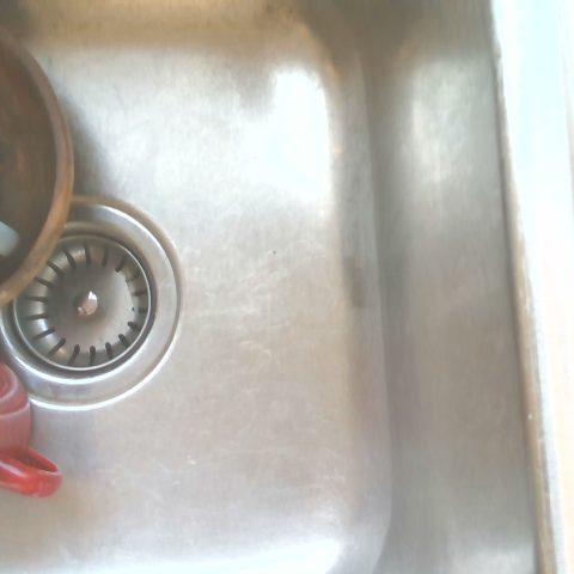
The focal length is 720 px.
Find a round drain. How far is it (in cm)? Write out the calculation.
Location: (84, 316)
Edges: (47, 361), (130, 252)
Apparent size = sqrt((130 - 47)^2 + (361 - 252)^2) = 137 px
True size ≈ 7.4 cm
Distance from the camera = focal length * true size / apparent size = 720 * 7.4 / 137 = 38.9 cm
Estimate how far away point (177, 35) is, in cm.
40.9
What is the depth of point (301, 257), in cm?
40.3
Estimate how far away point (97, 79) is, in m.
0.41
